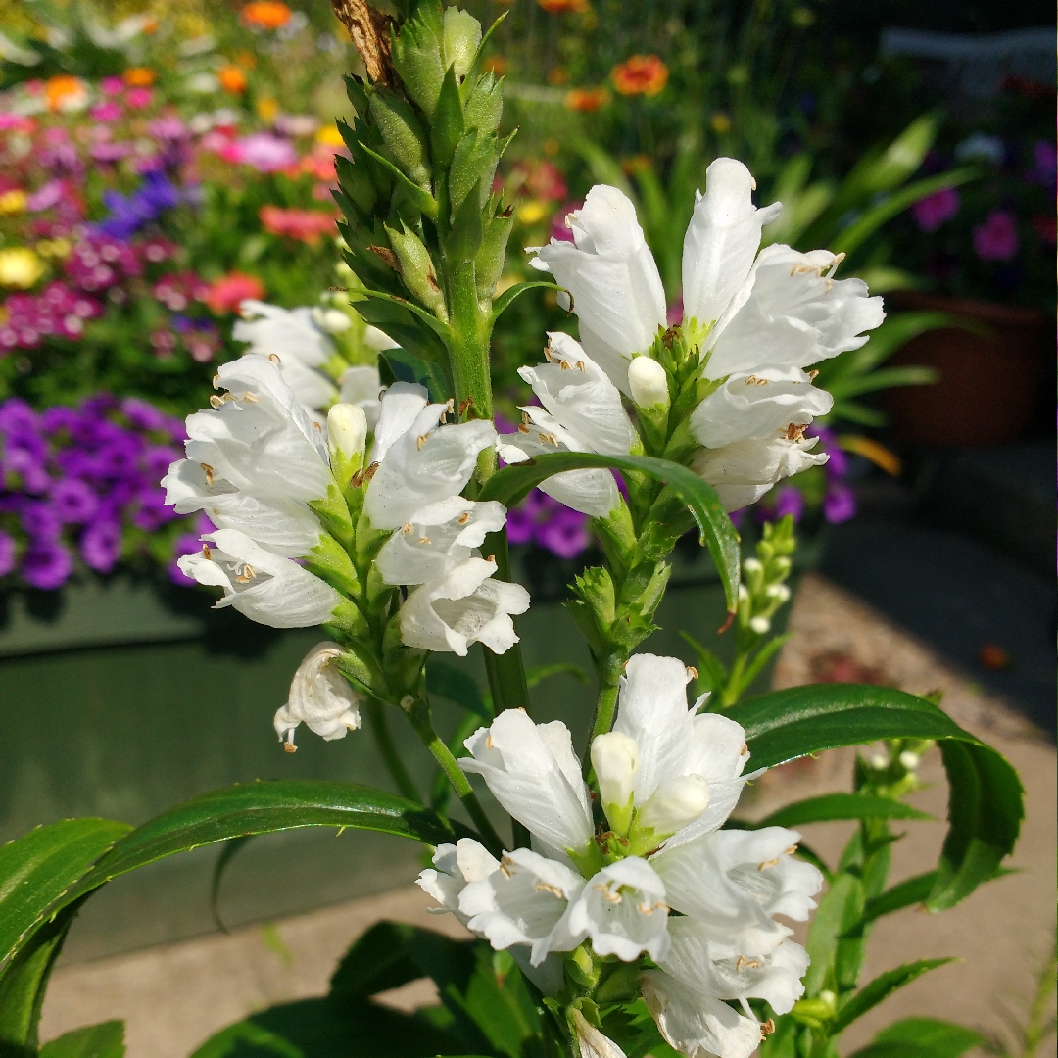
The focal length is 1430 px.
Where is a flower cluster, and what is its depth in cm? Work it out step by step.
Position in the image: (713, 332)
Endpoints: (573, 212), (824, 453)
Apparent span = √((824 - 573)² + (453 - 212)²) = 348 px
Actual span ≈ 4.2 cm
Distance = focal length × actual span / apparent span = 1430 × 4.2 / 348 = 17.3 cm
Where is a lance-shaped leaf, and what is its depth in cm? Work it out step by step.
Position in the image: (246, 821)
Endpoints: (21, 916), (471, 831)
Apparent span = √((471 - 21)² + (916 - 831)²) = 458 px
Actual span ≈ 5.8 cm
Distance = focal length × actual span / apparent span = 1430 × 5.8 / 458 = 18.1 cm
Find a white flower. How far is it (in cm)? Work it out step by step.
Position in the image: (607, 279)
Endpoints: (591, 190), (626, 385)
Apparent span = √((626 - 591)² + (385 - 190)²) = 198 px
Actual span ≈ 2.4 cm
Distance = focal length × actual span / apparent span = 1430 × 2.4 / 198 = 17.3 cm
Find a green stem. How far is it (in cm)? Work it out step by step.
Position in the image: (454, 774)
Endpoints: (411, 703), (501, 854)
Apparent span = √((501 - 411)² + (854 - 703)²) = 176 px
Actual span ≈ 2.2 cm
Distance = focal length × actual span / apparent span = 1430 × 2.2 / 176 = 17.9 cm
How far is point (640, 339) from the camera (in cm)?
17.7
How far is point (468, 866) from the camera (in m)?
0.16
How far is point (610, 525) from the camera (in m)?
0.18
